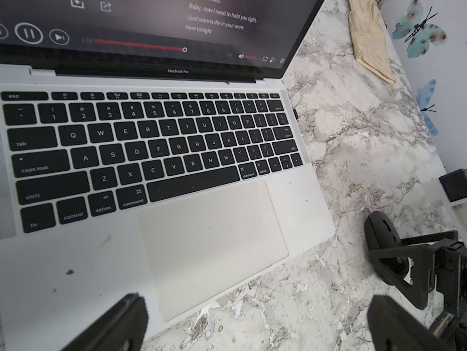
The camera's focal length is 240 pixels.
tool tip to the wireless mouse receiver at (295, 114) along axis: 28.6 cm
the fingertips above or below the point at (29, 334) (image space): above
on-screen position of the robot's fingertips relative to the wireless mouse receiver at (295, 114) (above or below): below
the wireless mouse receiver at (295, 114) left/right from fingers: 5.9 cm to the right
